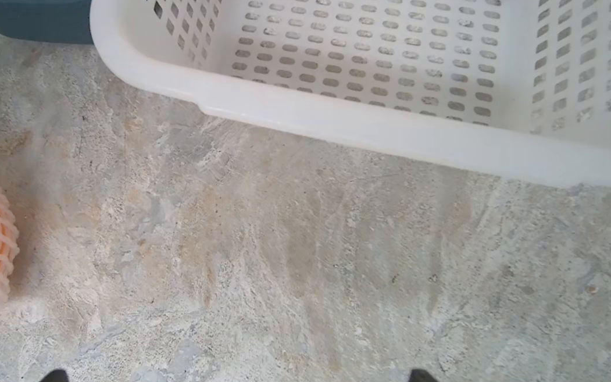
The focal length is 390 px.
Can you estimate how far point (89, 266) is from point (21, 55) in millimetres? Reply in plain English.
Point (21, 55) and point (89, 266) are 166 millimeters apart.
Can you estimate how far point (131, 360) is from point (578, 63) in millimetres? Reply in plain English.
Point (578, 63) and point (131, 360) are 297 millimeters apart.
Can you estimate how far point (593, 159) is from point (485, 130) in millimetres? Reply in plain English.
Point (485, 130) and point (593, 159) are 36 millimeters apart.
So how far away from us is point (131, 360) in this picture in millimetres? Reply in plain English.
Along the camera's viewing axis, point (131, 360) is 231 millimeters out.
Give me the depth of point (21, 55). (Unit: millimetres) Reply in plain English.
The camera sees point (21, 55) at a depth of 263 millimeters.
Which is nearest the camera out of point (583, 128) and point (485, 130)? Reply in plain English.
For point (583, 128) versus point (485, 130), closer to the camera is point (485, 130).
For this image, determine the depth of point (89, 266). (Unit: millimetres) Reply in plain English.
The depth of point (89, 266) is 239 millimeters.
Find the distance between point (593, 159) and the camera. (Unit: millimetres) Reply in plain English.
In this image, the depth of point (593, 159) is roughly 162 millimeters.
